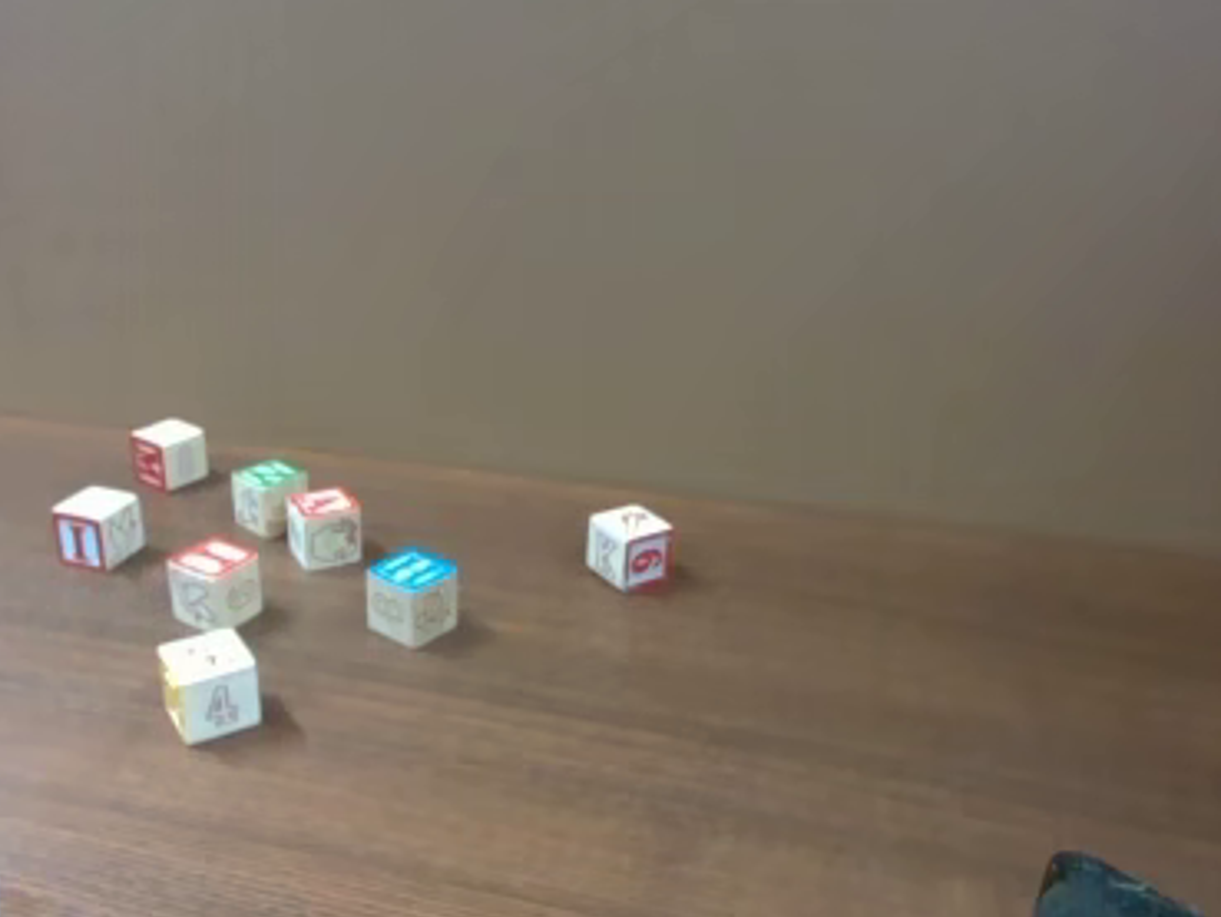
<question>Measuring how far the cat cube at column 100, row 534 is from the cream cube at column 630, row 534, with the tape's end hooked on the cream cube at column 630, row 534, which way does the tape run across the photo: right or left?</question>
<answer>left</answer>
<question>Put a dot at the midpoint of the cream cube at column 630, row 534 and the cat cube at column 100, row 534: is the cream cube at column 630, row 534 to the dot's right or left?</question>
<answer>right</answer>
